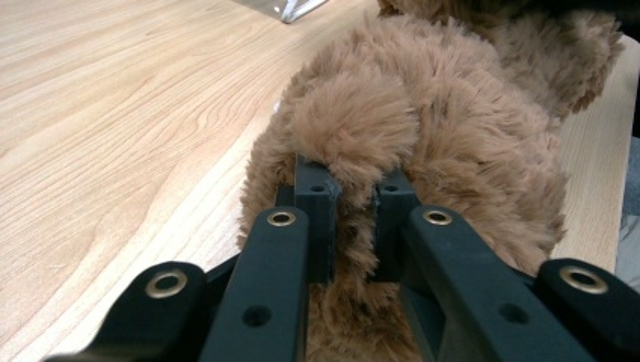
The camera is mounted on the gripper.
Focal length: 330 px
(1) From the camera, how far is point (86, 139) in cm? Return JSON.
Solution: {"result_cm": 22.9}
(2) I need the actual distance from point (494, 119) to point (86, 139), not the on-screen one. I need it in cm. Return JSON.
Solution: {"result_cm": 25.4}
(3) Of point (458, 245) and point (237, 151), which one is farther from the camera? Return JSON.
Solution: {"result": "point (237, 151)"}
